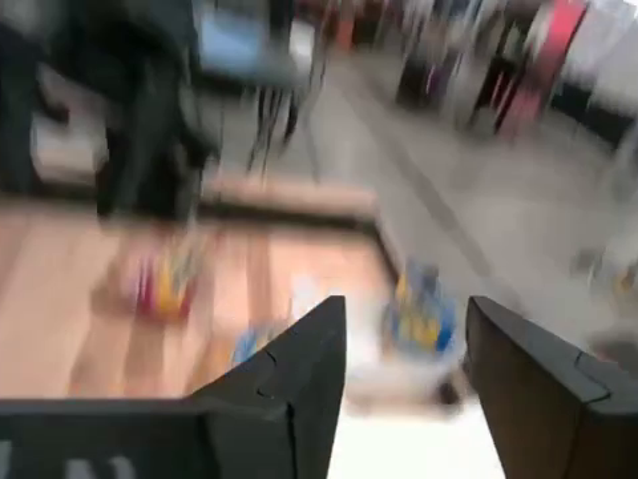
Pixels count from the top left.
distance from fingertips to the blue Maruchan noodle packet at pixel column 420, row 317 (cm): 42.5
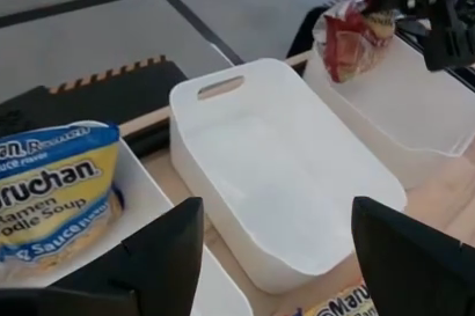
distance from fingertips to the crinkly blue Maruchan noodle packet at pixel column 27, row 204 (cm): 19.6
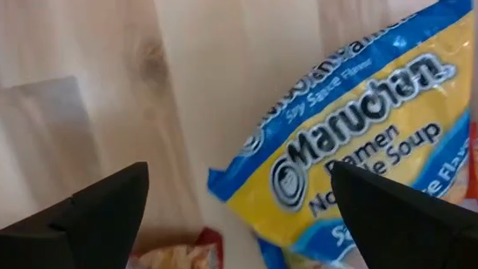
distance from fingertips to the crinkly blue Maruchan noodle packet at pixel column 373, row 111 (cm): 7.4
